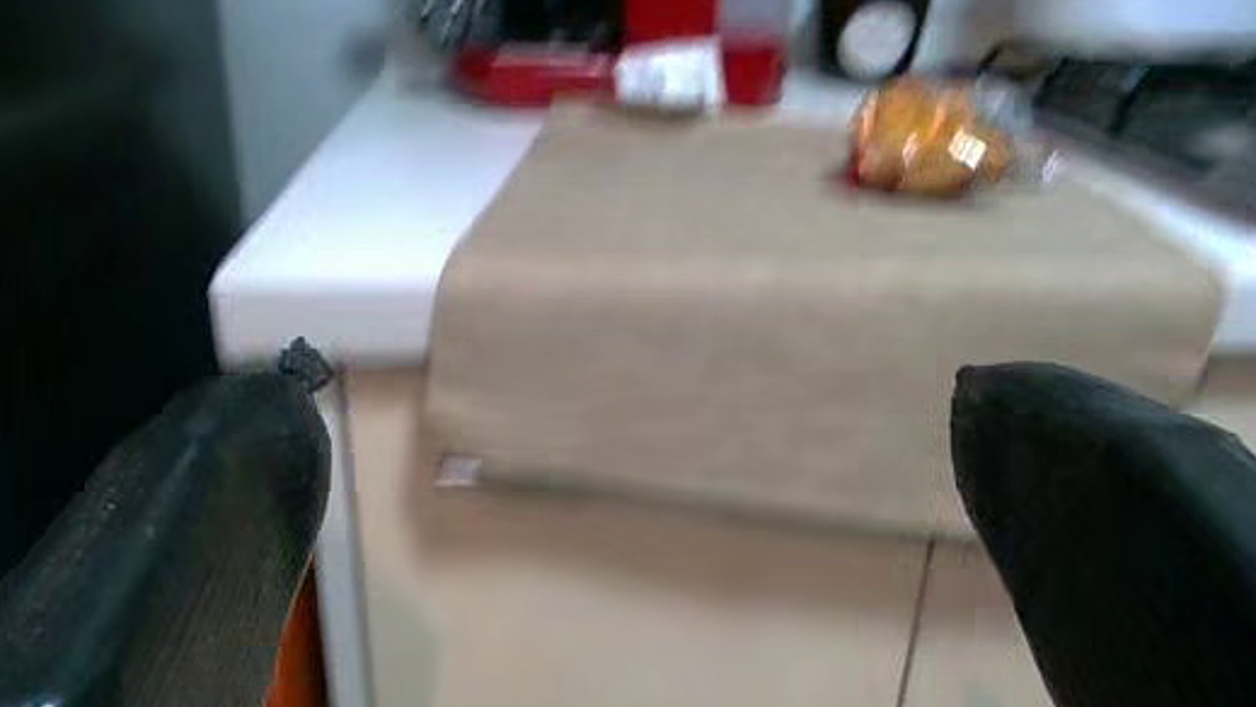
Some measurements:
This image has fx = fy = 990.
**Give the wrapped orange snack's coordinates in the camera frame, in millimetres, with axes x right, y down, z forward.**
(187, -78, 487)

